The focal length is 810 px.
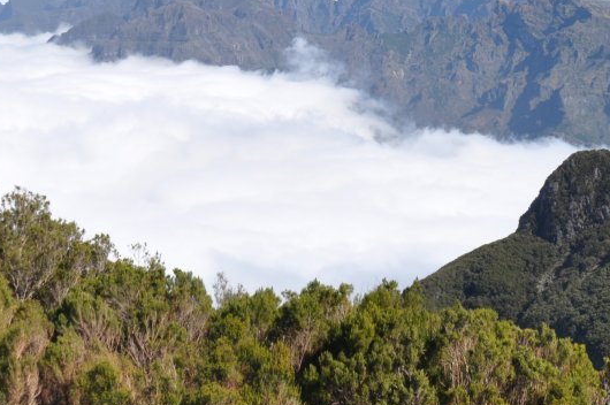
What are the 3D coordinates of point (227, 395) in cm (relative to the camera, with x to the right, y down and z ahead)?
(-92, 221, 955)

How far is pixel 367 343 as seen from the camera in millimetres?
12418

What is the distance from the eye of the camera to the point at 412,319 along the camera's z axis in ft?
43.7

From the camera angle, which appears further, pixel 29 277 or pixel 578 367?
pixel 29 277

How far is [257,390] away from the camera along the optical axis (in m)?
10.6

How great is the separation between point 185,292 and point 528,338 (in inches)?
241

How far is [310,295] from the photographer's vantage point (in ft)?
47.2

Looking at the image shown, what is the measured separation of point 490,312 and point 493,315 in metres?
0.09

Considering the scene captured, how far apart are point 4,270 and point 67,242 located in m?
2.11

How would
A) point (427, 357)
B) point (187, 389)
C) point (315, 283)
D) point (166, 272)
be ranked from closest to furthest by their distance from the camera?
point (187, 389)
point (427, 357)
point (315, 283)
point (166, 272)

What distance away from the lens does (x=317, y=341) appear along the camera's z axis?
13.6 metres

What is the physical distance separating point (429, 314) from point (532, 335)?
6.59 feet

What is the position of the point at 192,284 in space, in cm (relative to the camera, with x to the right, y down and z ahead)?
(-222, 159, 1592)

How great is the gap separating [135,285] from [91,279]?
212cm

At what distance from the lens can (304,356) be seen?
13.5 metres

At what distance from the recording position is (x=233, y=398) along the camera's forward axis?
959cm

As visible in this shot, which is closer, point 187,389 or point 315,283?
point 187,389

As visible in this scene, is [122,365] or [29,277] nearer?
[122,365]

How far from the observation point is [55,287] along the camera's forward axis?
18.2m

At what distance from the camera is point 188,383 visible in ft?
35.6

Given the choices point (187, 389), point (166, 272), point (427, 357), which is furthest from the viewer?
point (166, 272)

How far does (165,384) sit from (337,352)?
3.36m

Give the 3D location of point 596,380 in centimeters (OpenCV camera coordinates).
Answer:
(464, 282, 1369)
